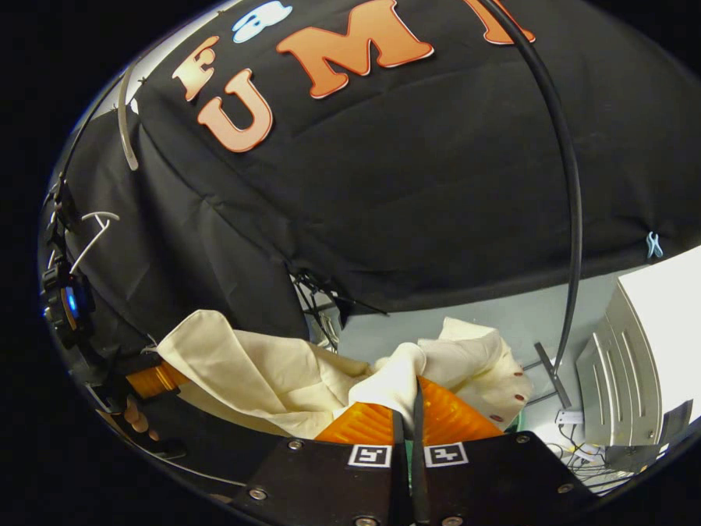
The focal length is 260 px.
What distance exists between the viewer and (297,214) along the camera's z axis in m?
0.887

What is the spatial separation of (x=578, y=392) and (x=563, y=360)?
0.180 m

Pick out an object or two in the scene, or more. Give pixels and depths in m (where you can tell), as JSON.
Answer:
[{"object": "white slatted hamper", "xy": [629, 377]}, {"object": "curved black pole", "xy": [576, 211], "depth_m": 0.221}, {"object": "bare white hanger", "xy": [89, 248]}]

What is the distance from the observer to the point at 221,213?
0.900 metres

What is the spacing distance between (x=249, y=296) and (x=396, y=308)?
2.365 feet

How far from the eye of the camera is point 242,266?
1.017 m

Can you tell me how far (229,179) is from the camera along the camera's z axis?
2.752 feet

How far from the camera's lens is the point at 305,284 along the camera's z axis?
1.118 meters

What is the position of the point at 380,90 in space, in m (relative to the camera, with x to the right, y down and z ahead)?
(0.050, -0.518, 0.508)

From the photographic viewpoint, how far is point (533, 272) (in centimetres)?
82.3

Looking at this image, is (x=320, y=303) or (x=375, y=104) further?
(x=320, y=303)

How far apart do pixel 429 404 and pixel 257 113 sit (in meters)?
0.874

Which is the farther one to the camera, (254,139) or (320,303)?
(320,303)

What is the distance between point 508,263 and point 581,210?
69.2 cm

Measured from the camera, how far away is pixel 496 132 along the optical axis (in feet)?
1.647

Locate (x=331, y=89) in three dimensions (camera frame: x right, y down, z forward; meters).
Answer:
(-0.086, -0.534, 0.527)

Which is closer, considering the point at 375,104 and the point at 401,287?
the point at 375,104

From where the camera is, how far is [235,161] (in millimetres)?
776
